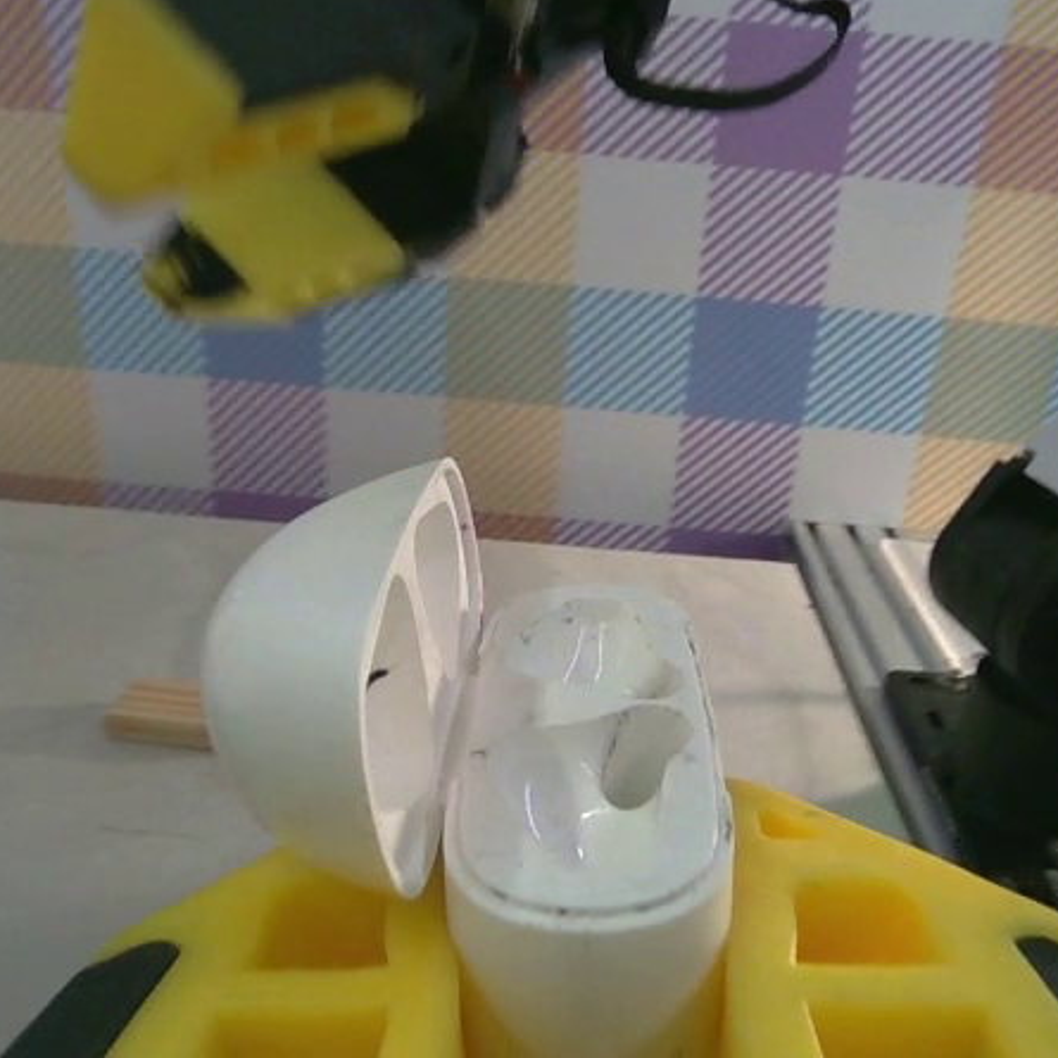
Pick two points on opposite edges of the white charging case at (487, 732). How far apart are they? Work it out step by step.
Physical size ≈ 4.3 cm
Opposite edges: (263, 545), (727, 932)
Size in pixels = √((727 − 263)² + (932 − 545)²) = 604 px
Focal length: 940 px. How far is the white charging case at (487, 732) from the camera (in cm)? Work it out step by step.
Depth = focal length × physical size / size in pixels = 940 × 4.3 / 604 = 6.7 cm
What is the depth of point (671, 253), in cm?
64.1
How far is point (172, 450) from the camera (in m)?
0.702
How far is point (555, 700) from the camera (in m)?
0.076
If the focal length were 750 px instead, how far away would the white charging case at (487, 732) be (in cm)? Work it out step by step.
Depth = focal length × physical size / size in pixels = 750 × 4.3 / 604 = 5.3 cm
